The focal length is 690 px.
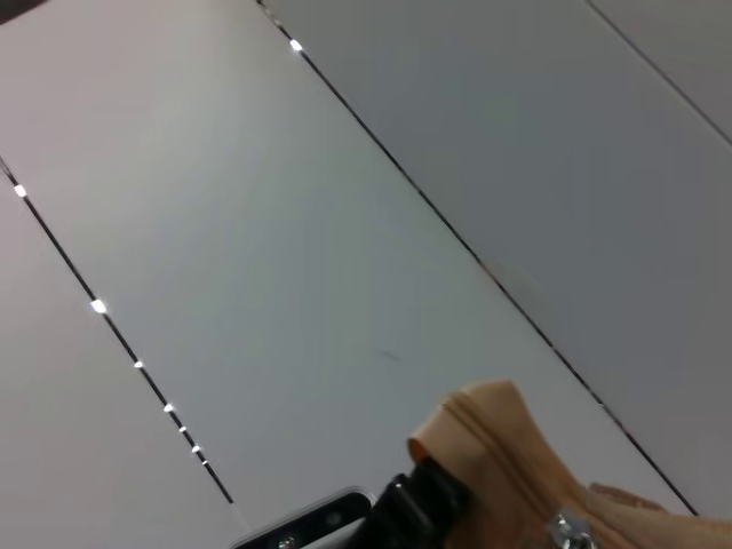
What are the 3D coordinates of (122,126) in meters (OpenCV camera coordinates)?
(-0.332, -0.198, 0.925)

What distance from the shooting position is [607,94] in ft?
1.811

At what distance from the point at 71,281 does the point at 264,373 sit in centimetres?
26.2

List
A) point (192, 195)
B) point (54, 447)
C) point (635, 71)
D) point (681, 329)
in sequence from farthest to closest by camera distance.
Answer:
1. point (192, 195)
2. point (54, 447)
3. point (681, 329)
4. point (635, 71)

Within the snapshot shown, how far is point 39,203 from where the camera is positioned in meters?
0.879

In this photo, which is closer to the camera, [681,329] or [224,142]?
[681,329]

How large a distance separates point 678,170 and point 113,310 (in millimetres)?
637

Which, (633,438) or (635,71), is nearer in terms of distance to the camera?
(635,71)

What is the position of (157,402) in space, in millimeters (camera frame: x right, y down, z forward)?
(-250, 146, 805)

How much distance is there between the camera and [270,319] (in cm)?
84.7

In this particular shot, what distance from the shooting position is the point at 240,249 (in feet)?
2.874

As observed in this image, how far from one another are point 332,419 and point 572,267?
323 mm

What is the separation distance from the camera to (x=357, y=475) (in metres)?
0.793

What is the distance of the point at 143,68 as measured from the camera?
95.7 cm

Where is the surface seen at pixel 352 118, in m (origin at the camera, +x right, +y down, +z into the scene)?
(-0.029, -0.217, 0.953)

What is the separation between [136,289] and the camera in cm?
85.0

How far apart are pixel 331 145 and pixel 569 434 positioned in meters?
0.477

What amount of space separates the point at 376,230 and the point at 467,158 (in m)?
0.172

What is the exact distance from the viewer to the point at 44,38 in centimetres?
95.8

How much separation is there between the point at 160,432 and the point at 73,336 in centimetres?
15.8

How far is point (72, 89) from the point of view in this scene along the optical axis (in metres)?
0.937

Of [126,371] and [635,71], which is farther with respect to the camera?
[126,371]

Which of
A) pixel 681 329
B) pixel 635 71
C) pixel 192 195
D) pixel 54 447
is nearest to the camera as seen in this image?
pixel 635 71
